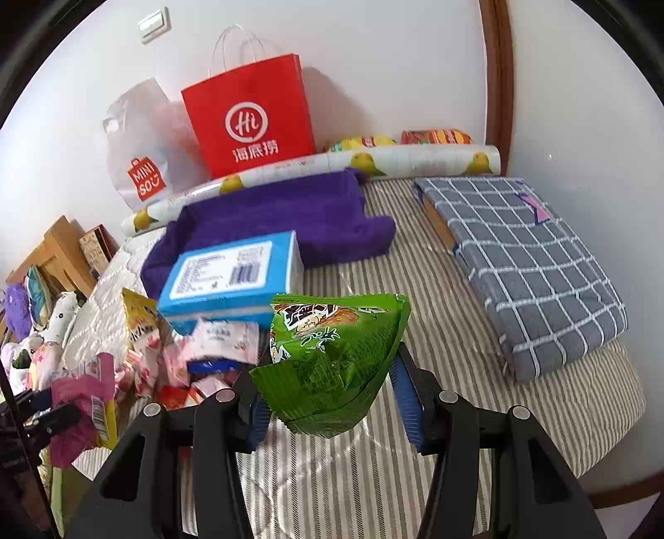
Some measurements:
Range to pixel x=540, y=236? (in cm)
26.9 cm
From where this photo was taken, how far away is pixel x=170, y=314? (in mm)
231 mm
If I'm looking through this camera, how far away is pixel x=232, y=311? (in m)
0.230 m
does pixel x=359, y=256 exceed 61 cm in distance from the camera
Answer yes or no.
no
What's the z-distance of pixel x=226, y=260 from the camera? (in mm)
252 mm
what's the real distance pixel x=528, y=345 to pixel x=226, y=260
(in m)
0.304 m
